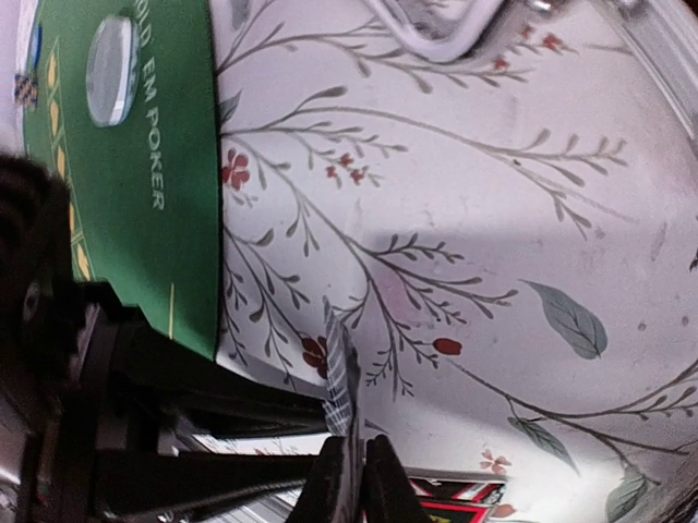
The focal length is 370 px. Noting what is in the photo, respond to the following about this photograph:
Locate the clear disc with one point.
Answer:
(111, 56)

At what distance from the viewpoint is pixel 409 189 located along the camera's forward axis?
0.093m

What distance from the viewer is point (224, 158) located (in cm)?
12.8

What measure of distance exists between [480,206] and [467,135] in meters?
0.017

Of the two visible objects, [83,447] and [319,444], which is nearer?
[83,447]

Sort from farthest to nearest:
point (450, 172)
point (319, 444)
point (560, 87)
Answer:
point (319, 444) > point (450, 172) > point (560, 87)

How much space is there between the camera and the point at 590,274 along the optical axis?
7.3cm

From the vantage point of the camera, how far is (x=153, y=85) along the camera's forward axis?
14.0 cm

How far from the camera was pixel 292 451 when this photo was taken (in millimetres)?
159

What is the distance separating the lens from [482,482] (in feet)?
0.342

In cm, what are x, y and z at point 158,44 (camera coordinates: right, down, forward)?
(-8.6, -9.6, 13.2)

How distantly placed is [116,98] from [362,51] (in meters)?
0.139

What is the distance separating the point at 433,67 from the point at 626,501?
0.139 meters

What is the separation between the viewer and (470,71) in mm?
76

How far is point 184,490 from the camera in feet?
0.254

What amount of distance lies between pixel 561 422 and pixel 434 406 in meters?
0.039

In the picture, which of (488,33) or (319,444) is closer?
(488,33)

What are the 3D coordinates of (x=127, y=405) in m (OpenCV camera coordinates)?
(-0.072, 0.047, 0.098)
